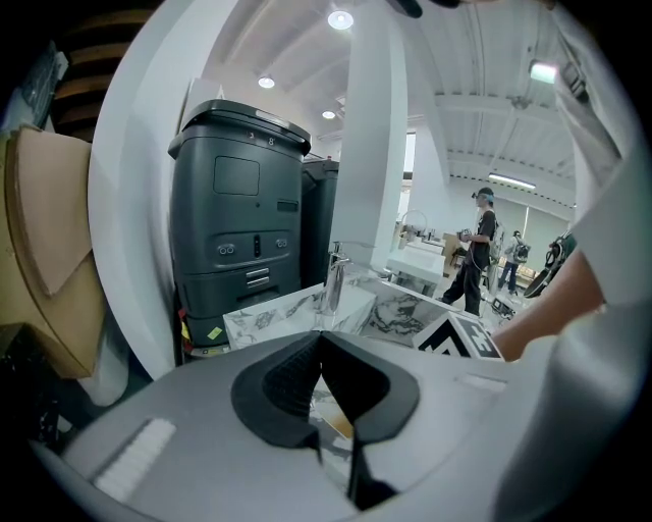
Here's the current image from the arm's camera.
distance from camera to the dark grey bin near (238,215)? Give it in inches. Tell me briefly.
Around 19.1 in.
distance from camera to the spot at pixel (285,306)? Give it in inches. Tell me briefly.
Around 12.2 in.
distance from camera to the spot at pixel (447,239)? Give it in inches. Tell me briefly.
Around 159.9 in.
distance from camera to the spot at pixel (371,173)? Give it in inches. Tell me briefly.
Around 22.0 in.
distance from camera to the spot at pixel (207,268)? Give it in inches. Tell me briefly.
Around 17.8 in.
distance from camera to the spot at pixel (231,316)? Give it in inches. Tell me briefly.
Around 9.6 in.
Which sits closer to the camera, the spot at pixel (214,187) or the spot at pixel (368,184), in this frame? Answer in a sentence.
That's the spot at pixel (214,187).
